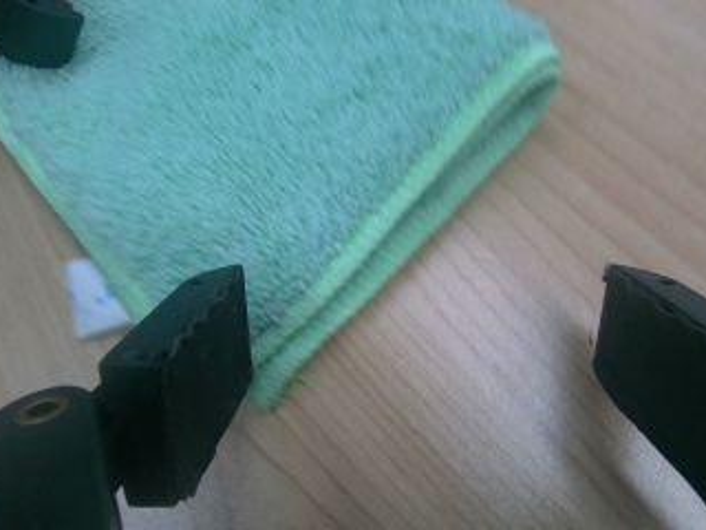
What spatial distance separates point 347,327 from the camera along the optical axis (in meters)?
0.117

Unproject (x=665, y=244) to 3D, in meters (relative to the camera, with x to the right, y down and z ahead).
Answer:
(0.078, -0.005, 0.114)

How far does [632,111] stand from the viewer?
13.3 centimetres

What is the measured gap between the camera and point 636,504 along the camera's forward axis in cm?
9.2

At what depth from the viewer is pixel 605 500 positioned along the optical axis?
0.306ft

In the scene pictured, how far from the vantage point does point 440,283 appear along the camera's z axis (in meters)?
0.119

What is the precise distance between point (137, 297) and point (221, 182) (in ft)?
0.101

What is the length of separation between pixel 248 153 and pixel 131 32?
0.234ft

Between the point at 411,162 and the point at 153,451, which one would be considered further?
the point at 411,162

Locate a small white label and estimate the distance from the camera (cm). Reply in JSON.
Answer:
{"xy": [89, 299], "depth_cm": 13.1}

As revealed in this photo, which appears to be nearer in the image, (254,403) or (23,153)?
(254,403)

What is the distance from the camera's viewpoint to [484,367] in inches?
4.26

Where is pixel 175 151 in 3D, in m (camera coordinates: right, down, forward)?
(-0.042, -0.027, 0.118)

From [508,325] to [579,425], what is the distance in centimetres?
2.6

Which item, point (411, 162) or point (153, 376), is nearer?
point (153, 376)

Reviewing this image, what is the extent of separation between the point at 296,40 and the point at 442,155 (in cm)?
5.2

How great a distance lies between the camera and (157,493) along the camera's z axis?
0.215 ft

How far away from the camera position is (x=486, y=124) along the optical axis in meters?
0.117
